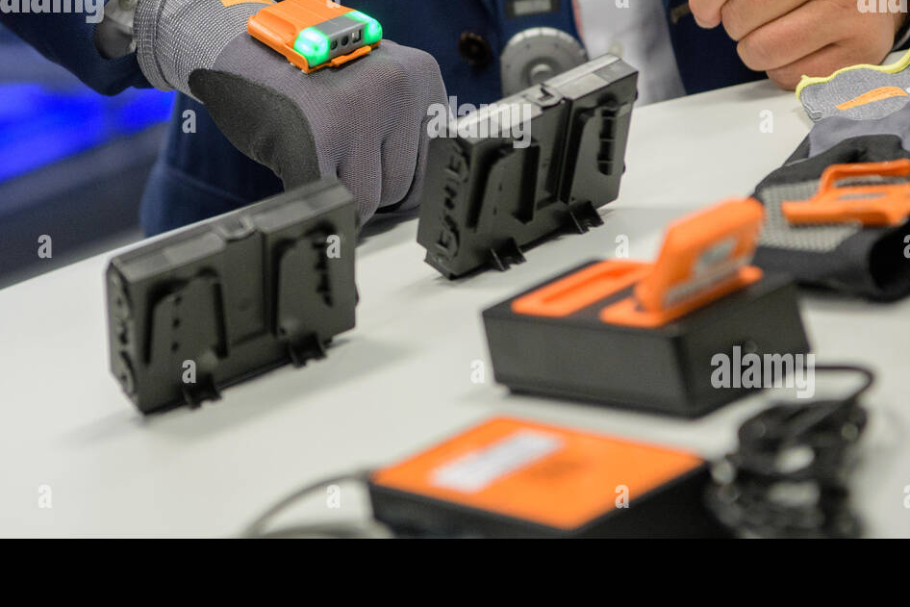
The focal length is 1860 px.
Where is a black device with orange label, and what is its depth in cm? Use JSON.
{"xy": [543, 487], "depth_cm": 62.6}
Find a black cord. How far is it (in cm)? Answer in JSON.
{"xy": [793, 468], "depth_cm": 65.9}
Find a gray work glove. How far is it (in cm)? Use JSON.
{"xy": [283, 96], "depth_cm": 94.6}
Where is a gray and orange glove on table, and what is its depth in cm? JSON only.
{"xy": [866, 137], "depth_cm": 91.9}
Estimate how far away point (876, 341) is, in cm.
75.4
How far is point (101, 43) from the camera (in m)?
1.133
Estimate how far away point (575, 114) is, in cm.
90.4
